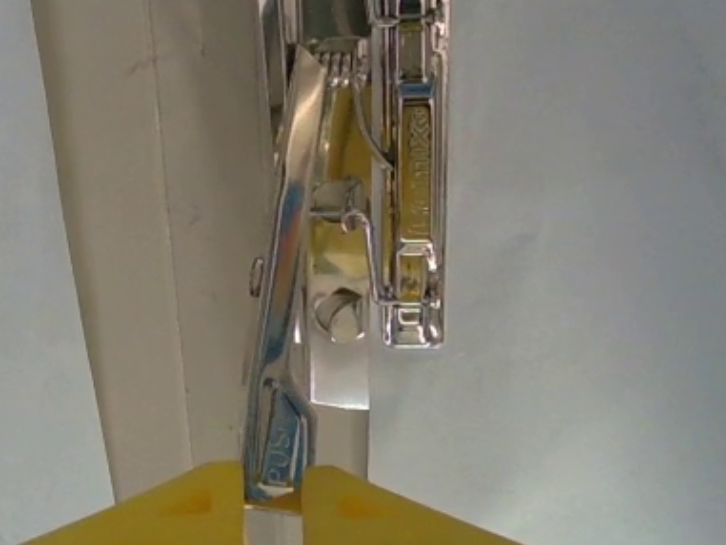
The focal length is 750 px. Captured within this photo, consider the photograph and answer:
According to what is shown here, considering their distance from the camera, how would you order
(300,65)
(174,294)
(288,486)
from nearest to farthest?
(288,486)
(300,65)
(174,294)

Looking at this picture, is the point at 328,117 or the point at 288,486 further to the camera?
the point at 328,117

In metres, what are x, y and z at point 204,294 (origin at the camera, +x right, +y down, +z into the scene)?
(-0.030, 0.004, 0.142)

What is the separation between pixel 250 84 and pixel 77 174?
0.037m

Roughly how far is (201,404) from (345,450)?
0.102 ft

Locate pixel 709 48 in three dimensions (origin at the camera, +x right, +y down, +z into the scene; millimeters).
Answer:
(55, -36, 126)

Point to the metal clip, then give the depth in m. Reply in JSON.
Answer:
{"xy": [395, 161], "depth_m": 0.126}

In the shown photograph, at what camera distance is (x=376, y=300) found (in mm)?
139

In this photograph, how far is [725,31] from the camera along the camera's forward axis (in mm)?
125

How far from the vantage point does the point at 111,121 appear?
0.421 feet

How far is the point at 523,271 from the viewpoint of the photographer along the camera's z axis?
5.52 inches

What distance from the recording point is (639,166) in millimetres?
133

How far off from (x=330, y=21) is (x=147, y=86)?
34 mm

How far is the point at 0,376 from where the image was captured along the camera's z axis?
149 millimetres

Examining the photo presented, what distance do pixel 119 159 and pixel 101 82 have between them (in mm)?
14

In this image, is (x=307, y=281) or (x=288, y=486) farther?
(x=307, y=281)

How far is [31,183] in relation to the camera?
133mm

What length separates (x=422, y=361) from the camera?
14.8 cm
